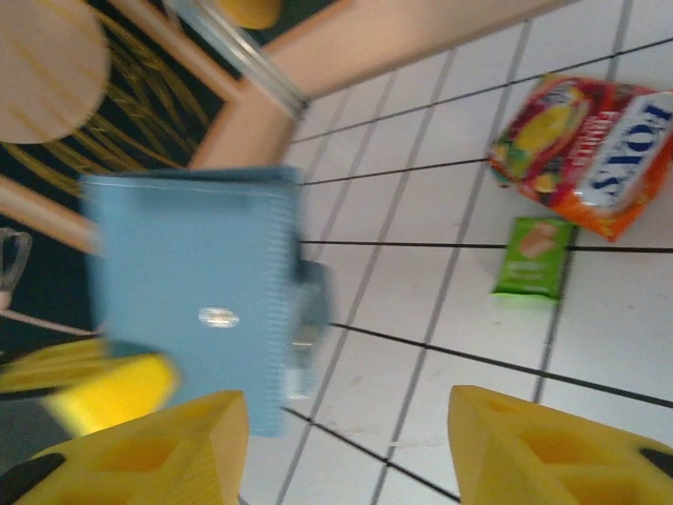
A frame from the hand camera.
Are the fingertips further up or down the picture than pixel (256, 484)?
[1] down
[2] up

2

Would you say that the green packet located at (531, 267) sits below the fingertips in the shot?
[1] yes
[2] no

2

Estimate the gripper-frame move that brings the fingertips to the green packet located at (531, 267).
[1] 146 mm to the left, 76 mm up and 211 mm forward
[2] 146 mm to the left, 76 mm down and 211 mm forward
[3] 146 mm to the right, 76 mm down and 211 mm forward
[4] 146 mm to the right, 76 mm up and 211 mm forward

3

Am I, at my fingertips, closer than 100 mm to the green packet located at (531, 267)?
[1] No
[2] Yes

1

